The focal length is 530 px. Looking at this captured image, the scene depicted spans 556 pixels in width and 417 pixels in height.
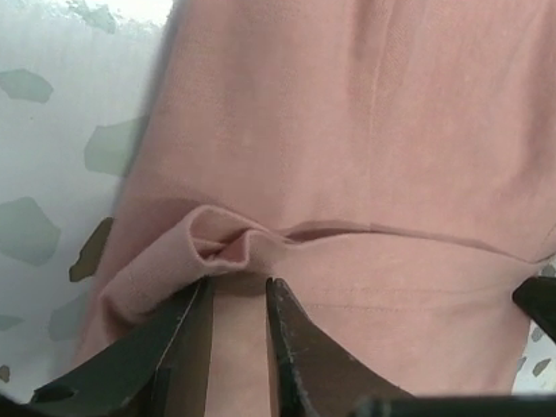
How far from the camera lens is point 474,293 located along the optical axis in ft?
0.764

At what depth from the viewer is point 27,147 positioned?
120 millimetres

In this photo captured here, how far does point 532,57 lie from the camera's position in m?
0.212

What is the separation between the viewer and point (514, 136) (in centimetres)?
22.0

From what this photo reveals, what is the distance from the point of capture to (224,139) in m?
0.144

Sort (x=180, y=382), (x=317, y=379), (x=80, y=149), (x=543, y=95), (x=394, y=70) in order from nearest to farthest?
(x=317, y=379)
(x=180, y=382)
(x=80, y=149)
(x=394, y=70)
(x=543, y=95)

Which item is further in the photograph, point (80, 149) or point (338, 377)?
point (80, 149)

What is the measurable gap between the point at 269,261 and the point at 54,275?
6.2cm

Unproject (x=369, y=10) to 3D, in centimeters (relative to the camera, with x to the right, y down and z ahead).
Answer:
(2.7, -5.9, 15.7)

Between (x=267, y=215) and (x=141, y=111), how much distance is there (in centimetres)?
4.8

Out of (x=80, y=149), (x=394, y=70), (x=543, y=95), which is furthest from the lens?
(x=543, y=95)

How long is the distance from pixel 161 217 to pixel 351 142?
0.065m

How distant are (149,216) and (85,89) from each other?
0.037m

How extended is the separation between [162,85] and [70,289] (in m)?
0.058

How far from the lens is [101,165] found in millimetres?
131

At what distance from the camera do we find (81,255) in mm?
136

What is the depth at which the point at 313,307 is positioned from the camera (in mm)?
180

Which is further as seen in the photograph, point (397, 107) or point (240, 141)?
point (397, 107)

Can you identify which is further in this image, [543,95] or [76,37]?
[543,95]

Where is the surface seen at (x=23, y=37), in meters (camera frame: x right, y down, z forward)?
(-0.056, -0.038, 0.113)

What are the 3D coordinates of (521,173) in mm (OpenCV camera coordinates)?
(106, -15, 229)

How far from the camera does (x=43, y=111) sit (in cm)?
12.0
